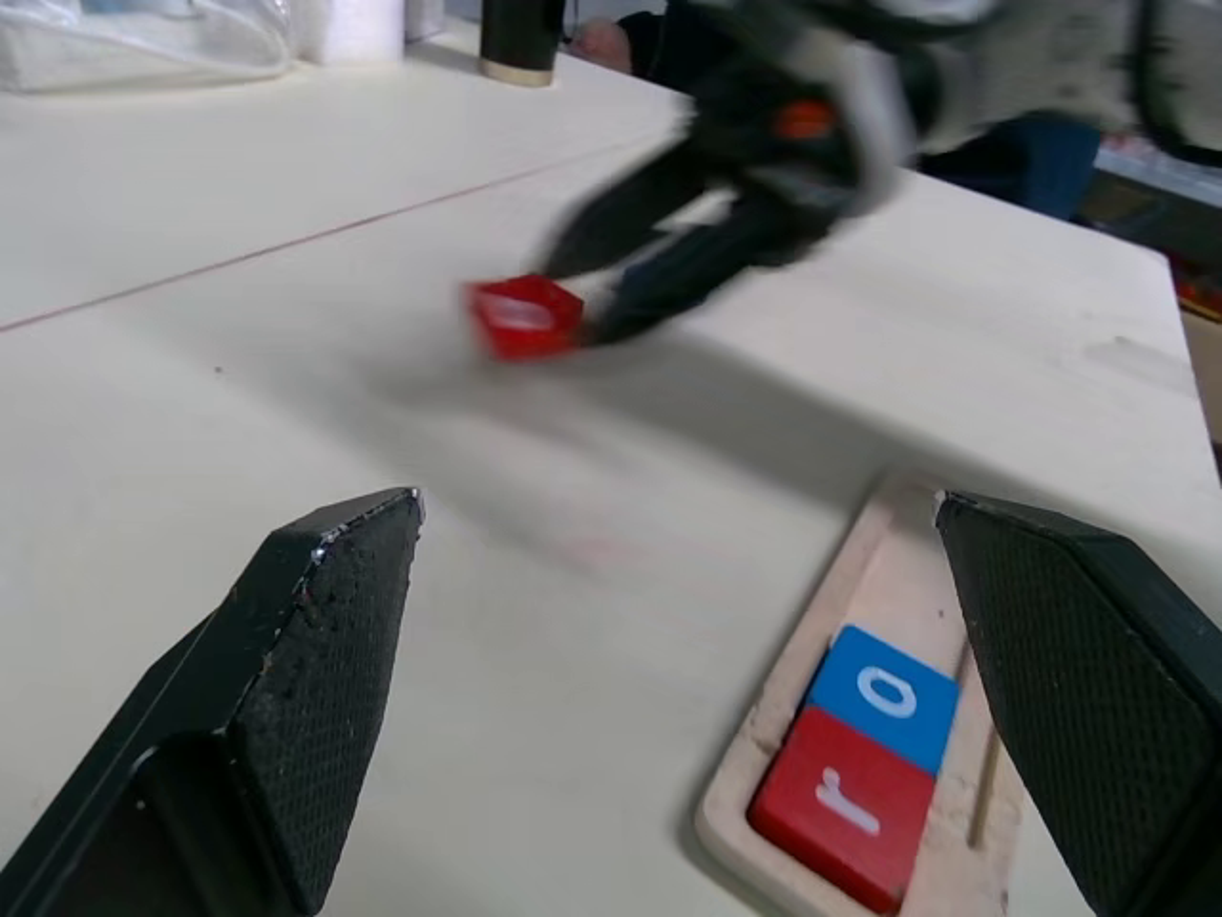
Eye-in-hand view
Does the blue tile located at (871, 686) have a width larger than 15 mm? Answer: yes
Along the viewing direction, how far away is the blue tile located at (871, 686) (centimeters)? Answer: Maybe 17.9 cm.
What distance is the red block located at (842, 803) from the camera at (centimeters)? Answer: About 15.3 cm from the camera.
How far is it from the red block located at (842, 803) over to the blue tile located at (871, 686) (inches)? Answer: It's about 1.3 in.
